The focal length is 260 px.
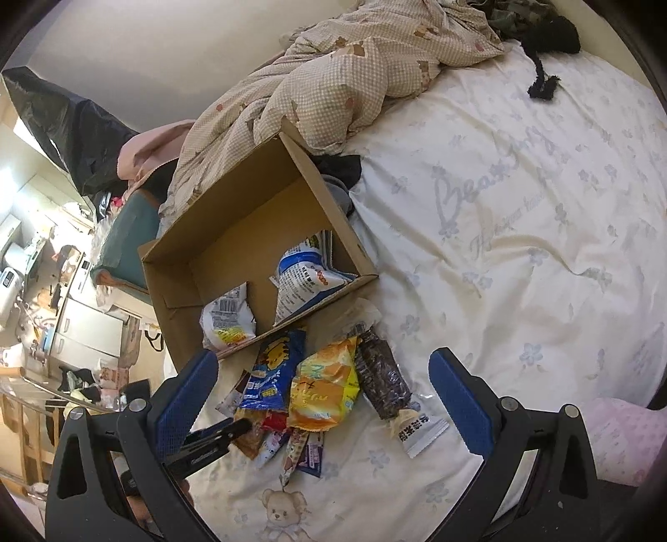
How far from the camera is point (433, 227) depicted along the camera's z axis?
0.875 ft

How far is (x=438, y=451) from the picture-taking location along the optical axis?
17.1 centimetres

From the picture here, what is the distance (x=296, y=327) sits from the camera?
312 millimetres

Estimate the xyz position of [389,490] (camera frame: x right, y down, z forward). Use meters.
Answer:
(0.063, 0.200, 0.173)

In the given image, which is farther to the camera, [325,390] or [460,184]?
[460,184]

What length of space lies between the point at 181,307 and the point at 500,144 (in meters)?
0.51

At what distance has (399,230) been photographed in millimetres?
293

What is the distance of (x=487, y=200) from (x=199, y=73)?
167.9 centimetres

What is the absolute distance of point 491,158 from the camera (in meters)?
0.24

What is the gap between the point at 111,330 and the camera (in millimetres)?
2006

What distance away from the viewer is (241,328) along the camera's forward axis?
1.057ft

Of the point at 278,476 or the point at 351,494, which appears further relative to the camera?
the point at 278,476

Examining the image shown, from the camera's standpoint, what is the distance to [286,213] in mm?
347

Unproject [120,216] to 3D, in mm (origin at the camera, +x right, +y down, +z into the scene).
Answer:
(-680, -205, 645)

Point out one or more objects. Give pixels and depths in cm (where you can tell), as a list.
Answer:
- checked quilt (333, 75): 33.4 cm
- box (175, 300): 34.8 cm
- dark garment (542, 37)

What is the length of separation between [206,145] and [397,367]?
2.387 feet

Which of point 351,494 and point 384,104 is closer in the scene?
point 351,494

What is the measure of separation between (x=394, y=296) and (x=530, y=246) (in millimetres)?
156
